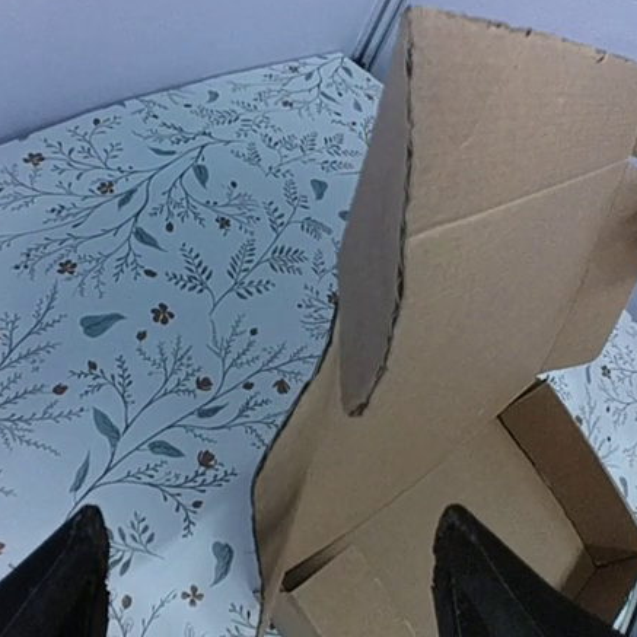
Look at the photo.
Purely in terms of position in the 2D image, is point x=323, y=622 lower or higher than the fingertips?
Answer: Lower
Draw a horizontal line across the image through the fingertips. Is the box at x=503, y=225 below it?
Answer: No
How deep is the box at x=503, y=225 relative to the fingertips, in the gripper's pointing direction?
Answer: 0.089 metres
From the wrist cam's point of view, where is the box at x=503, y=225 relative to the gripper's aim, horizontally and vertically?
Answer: Right by 0.079 metres, up by 0.038 metres
